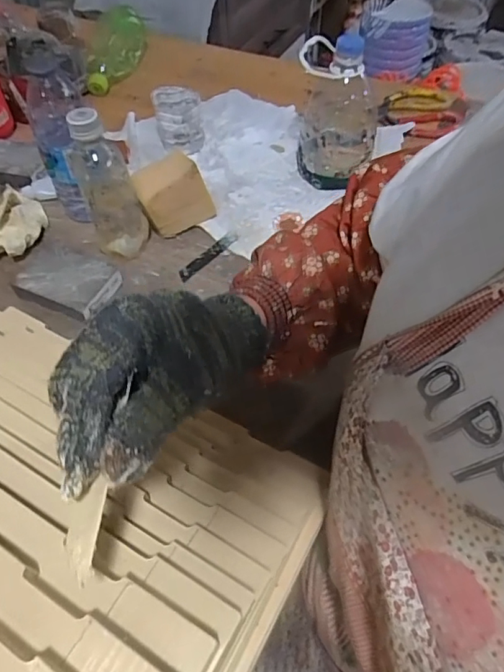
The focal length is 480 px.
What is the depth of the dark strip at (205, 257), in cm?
58.2
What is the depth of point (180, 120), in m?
0.656
